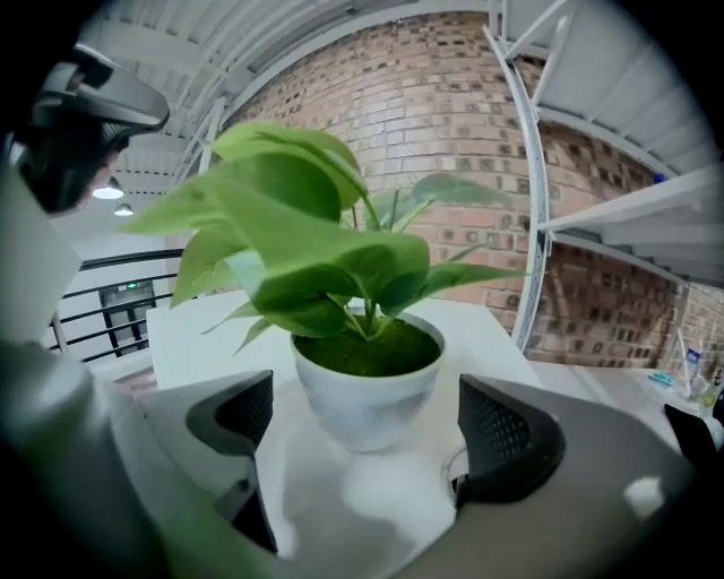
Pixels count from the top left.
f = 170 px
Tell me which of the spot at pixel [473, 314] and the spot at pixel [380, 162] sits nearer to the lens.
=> spot at pixel [473, 314]
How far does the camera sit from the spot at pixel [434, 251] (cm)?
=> 51.5
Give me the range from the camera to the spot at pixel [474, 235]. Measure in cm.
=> 45.4
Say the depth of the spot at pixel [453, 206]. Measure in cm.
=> 46.5
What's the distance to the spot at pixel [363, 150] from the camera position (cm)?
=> 54.9
